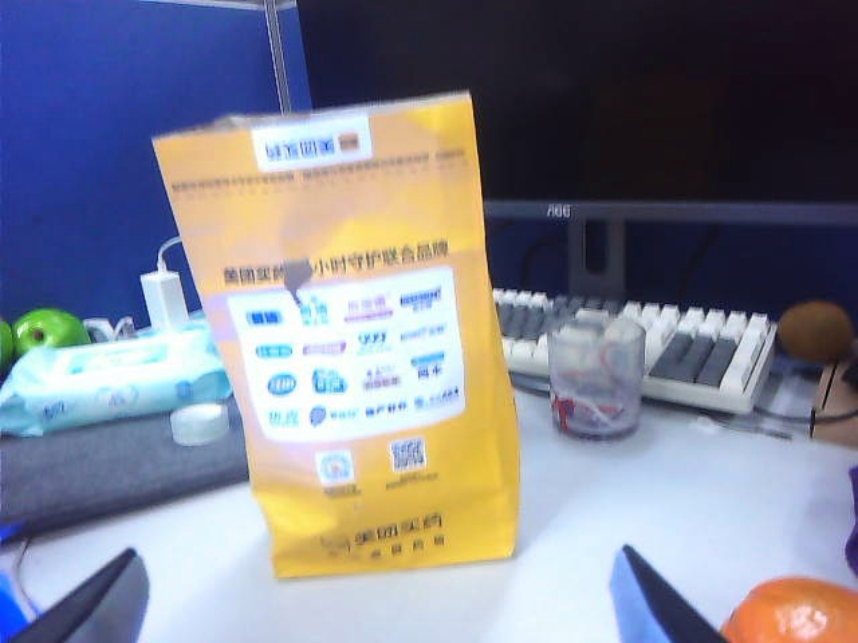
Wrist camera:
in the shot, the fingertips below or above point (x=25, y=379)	below
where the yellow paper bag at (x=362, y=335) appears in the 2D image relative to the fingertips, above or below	above
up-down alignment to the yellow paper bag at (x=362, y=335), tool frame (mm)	87 down
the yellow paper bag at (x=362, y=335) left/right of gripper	left
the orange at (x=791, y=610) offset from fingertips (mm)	149 to the right, 145 down and 88 forward
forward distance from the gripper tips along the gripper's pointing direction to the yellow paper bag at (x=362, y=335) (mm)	197
